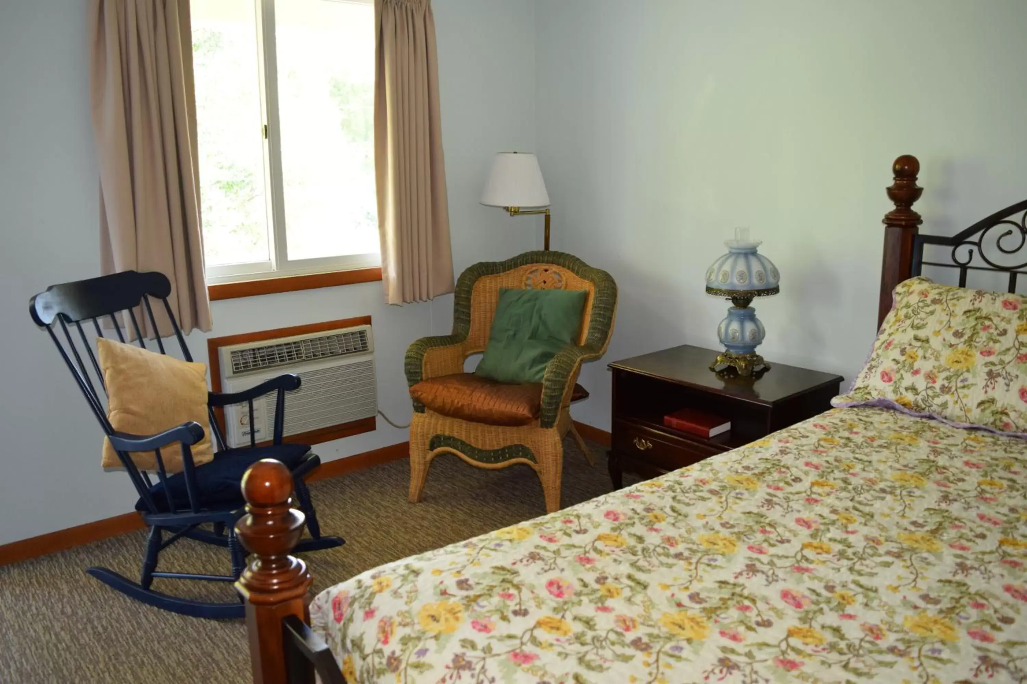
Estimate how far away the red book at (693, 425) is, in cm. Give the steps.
Opposite edges: (668, 414), (727, 431)
Real size: about 22.4 cm
Size in pixels = sqrt((727 - 668)^2 + (431 - 414)^2) = 61 px
Focal length: about 810 px
Distance from the camera = focal length * real size / size in pixels = 810 * 22.4 / 61 = 297.4 cm
